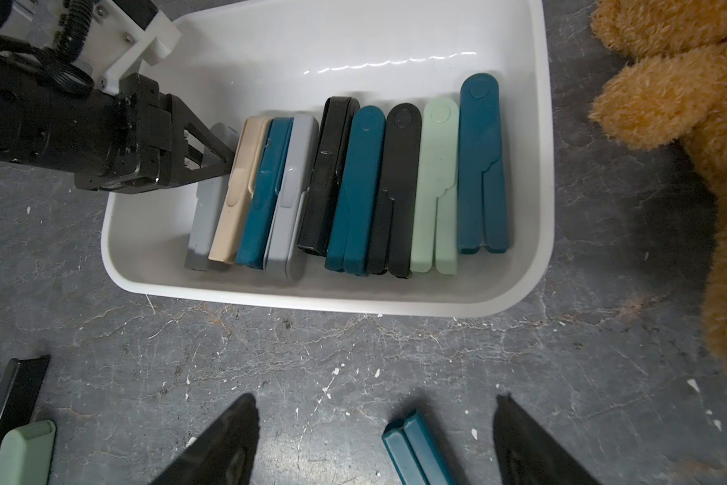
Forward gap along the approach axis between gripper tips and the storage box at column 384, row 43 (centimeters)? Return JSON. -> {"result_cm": 26.0}
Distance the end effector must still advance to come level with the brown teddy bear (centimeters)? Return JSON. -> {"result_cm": 13.9}
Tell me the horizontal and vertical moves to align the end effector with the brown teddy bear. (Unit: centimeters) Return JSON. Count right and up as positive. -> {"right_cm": 20.4, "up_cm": 8.7}
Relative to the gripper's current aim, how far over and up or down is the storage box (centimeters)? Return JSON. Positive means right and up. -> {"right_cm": 0.2, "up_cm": 12.3}
